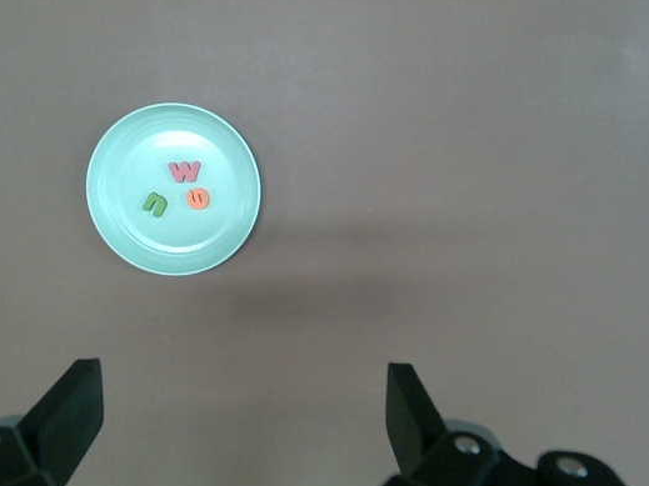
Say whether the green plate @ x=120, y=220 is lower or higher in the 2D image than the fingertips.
higher
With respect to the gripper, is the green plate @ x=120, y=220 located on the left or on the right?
left
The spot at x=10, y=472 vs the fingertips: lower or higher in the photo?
lower
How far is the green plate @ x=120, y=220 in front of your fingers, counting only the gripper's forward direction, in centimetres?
41.2
